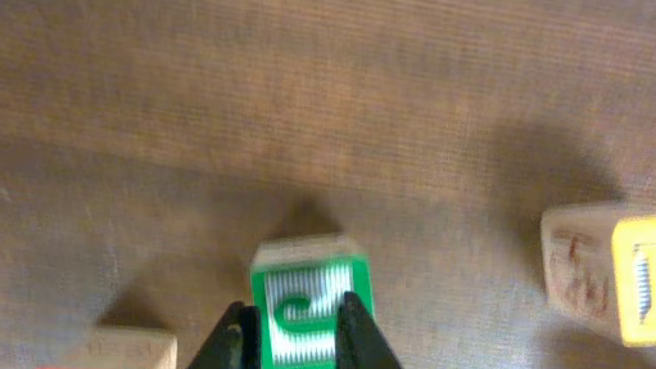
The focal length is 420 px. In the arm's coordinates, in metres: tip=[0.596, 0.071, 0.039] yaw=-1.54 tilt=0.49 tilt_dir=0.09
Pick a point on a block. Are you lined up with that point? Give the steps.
Block: at (306, 269)
Spot straight below the gripper: (281, 308)
Error right in the image ≈ 0.006 m
Error up in the image ≈ 0.011 m
Image right, in the arm's axes = (cos(yaw), sin(yaw)) = (cos(-1.54), sin(-1.54)) = (0.031, -1.000)
Image up, in the arm's axes = (-sin(yaw), cos(yaw)) = (1.000, 0.031)
Move = error right × image right + error up × image up = 0.006 × (0.031, -1.000) + 0.011 × (1.000, 0.031) = (0.011, -0.006) m
Target = tip + move = (0.596, 0.071) + (0.011, -0.006) = (0.607, 0.065) m
Length of the move = √(0.011² + (-0.006)²) = 0.013 m
Lined up (within 0.02 m)? 0.013 < 0.02, so yes
